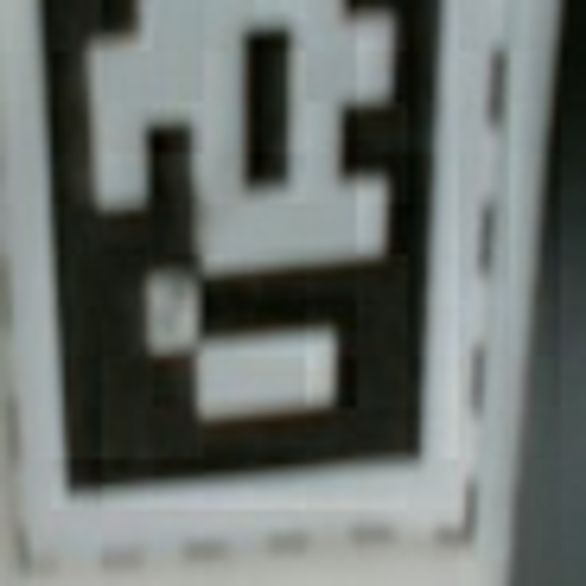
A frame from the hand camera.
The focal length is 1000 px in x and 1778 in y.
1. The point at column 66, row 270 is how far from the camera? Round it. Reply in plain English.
As far as I can tell, the point at column 66, row 270 is 0.05 metres from the camera.
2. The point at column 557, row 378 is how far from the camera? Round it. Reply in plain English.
As far as I can tell, the point at column 557, row 378 is 0.10 metres from the camera.
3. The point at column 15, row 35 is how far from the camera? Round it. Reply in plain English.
As far as I can tell, the point at column 15, row 35 is 0.04 metres from the camera.
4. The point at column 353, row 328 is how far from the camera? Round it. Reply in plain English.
As far as I can tell, the point at column 353, row 328 is 0.05 metres from the camera.
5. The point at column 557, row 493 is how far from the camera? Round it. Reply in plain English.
As far as I can tell, the point at column 557, row 493 is 0.11 metres from the camera.
